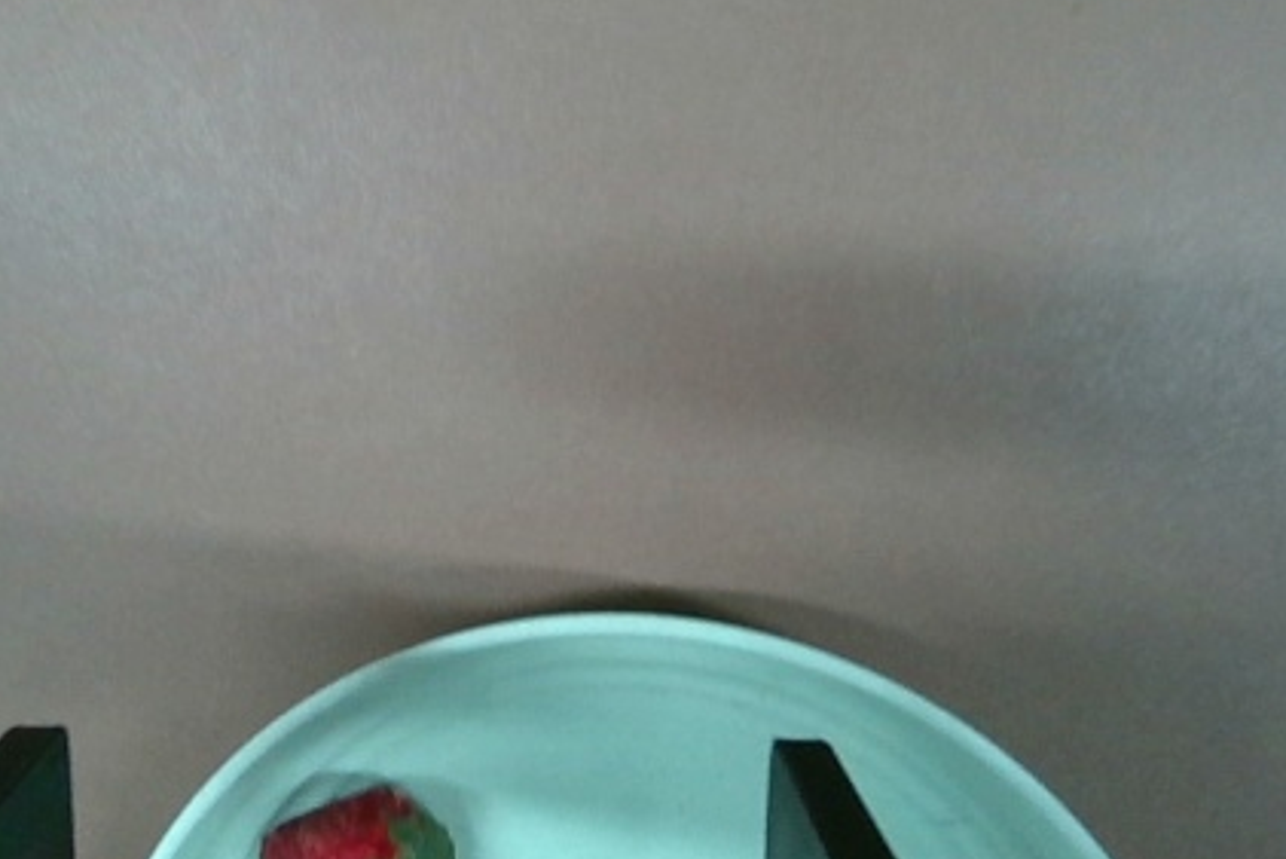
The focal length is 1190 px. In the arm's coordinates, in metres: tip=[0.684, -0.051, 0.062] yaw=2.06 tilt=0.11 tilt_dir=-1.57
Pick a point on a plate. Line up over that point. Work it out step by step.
Plate: pixel (581, 695)
Spot straight below the gripper: (467, 686)
Error right in the picture ≈ 0.020 m
Error up in the picture ≈ -0.004 m
Picture right, in the arm's axes = (cos(yaw), sin(yaw)) = (cos(2.06), sin(2.06)) = (-0.470, 0.883)
Picture up, in the arm's axes = (-sin(yaw), cos(yaw)) = (-0.883, -0.470)
Move = error right × picture right + error up × picture up = 0.020 × (-0.470, 0.883) + (-0.004) × (-0.883, -0.470) = (-0.006, 0.020) m
Target = tip + move = (0.684, -0.051) + (-0.006, 0.020) = (0.678, -0.031) m
Distance to move = √((-0.006)² + 0.020²) = 0.021 m
Lined up before moving (within 0.02 m)? 0.021 ≥ 0.02, so no
